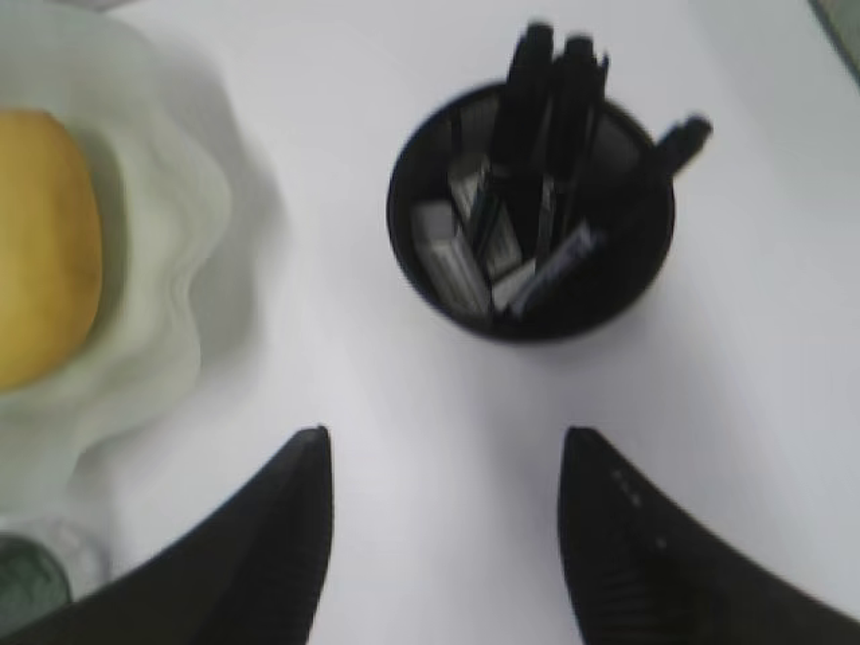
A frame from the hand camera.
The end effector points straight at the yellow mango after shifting 5.9 inches to the left and 0.4 inches up.
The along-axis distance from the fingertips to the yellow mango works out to 5.9 inches.
